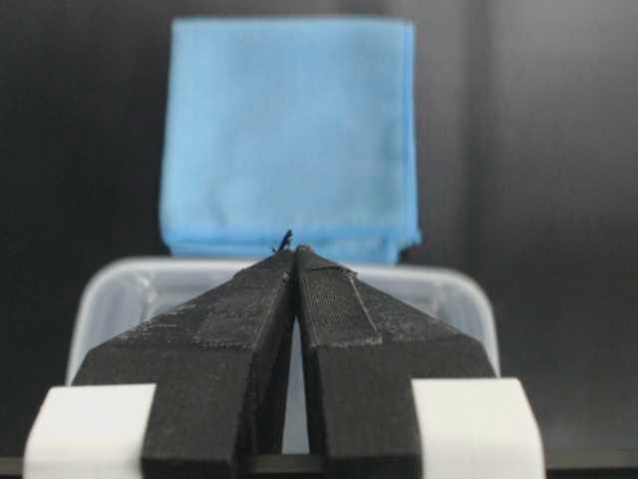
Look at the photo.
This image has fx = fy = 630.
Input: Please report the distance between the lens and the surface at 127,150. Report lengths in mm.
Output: 405 mm
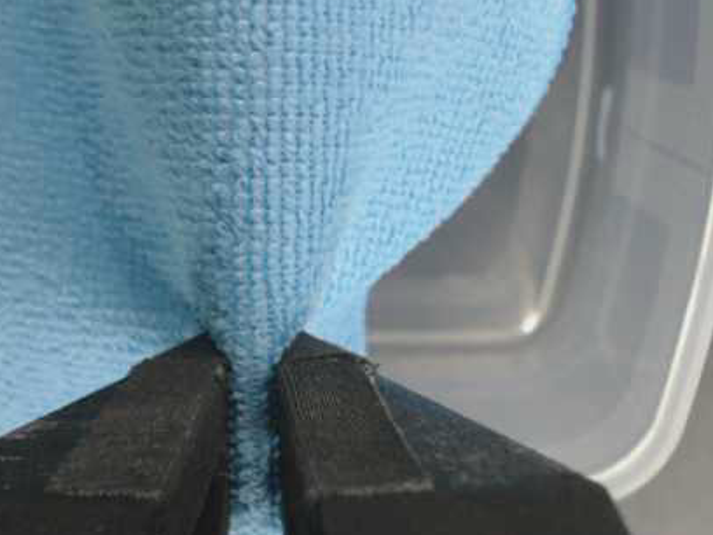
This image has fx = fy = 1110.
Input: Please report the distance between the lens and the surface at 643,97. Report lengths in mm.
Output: 261 mm
